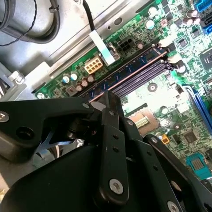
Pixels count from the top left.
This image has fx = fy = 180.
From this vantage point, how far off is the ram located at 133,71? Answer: 16.7 cm.
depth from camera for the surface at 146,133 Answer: 24.9 cm.
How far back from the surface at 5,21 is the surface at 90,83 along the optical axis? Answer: 4.3 cm.
